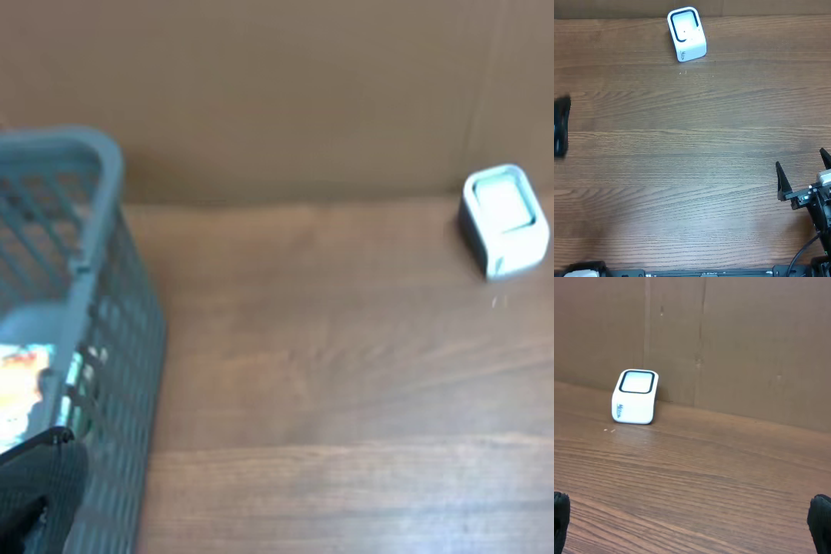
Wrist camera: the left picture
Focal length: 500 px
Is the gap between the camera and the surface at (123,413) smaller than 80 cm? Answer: Yes
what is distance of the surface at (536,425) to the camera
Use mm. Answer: 543 mm
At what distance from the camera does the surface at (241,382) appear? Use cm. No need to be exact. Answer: 64 cm
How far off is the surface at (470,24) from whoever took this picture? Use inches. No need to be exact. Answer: 21 in
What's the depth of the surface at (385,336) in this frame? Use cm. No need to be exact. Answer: 64 cm
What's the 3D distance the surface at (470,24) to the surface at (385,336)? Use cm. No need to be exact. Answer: 38 cm
